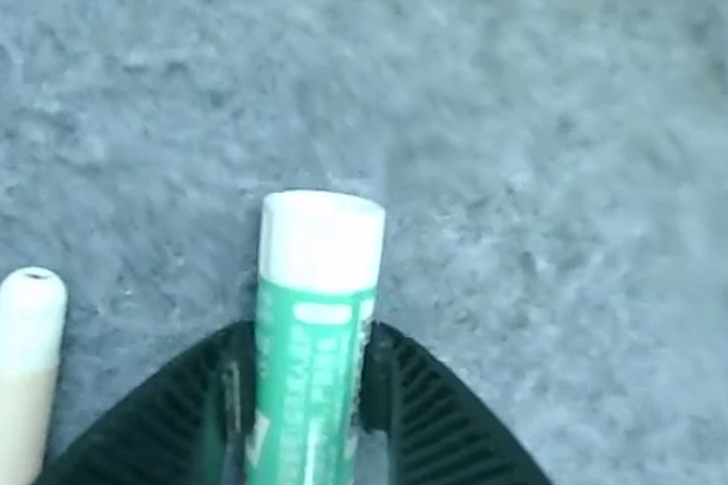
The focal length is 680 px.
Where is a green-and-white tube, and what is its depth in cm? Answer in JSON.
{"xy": [309, 369], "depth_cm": 10.8}
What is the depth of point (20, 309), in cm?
11.8
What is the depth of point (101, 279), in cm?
12.4
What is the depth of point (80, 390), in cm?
12.9
